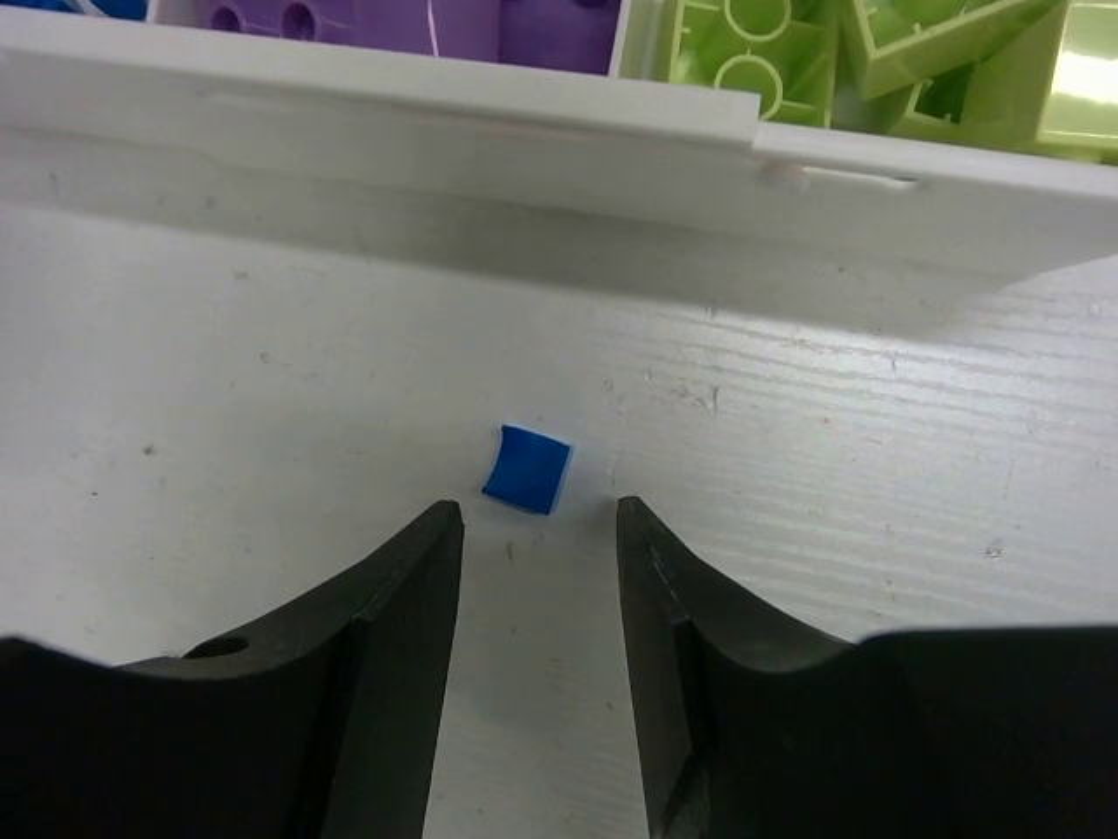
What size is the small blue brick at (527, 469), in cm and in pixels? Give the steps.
Physical size ≈ 1.6 cm
Opposite edges: (516, 506), (539, 434)
Size in pixels = √((539 - 516)² + (506 - 434)²) = 76 px
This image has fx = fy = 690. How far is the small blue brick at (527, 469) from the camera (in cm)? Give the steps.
Depth = focal length · physical size / size in pixels = 690 · 1.6 / 76 = 14.5 cm
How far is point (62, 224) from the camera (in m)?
0.172
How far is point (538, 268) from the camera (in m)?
0.158
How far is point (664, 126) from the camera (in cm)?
9.3
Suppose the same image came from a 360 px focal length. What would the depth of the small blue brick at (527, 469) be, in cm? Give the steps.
Depth = focal length · physical size / size in pixels = 360 · 1.6 / 76 = 7.6 cm
